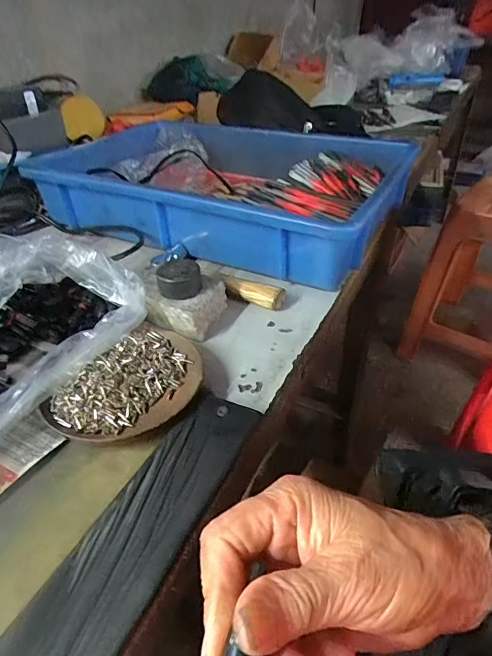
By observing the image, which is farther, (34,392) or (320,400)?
(320,400)

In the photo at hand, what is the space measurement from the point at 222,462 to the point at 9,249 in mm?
242

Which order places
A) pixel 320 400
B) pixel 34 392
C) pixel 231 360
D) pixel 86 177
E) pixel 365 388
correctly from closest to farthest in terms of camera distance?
pixel 34 392 < pixel 231 360 < pixel 86 177 < pixel 320 400 < pixel 365 388

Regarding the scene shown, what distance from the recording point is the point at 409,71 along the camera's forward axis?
4.279 feet

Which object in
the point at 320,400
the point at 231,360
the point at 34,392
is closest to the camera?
the point at 34,392

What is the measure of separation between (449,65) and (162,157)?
4.027 ft

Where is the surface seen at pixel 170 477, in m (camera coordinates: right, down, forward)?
(-0.045, 0.088, 0.255)

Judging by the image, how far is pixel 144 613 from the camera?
0.201 metres

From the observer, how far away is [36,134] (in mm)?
698

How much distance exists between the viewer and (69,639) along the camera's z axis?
19.0 centimetres

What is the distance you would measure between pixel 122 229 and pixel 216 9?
2.878 ft

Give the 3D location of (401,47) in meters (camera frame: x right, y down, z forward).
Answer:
(0.471, -0.849, 1.303)

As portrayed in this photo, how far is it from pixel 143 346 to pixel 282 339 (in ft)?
0.383

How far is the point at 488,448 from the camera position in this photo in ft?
1.879

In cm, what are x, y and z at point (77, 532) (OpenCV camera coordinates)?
(-9.3, 11.3, 23.8)

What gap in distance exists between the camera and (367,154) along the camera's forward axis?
57.9 cm

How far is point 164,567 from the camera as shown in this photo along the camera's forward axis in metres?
0.214

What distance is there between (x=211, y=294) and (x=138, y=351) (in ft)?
0.290

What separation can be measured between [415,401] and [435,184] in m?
1.321

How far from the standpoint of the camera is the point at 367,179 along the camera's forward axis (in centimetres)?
56.5

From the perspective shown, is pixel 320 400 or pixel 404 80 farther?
pixel 404 80

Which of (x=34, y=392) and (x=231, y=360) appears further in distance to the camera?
(x=231, y=360)

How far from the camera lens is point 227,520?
0.598 feet
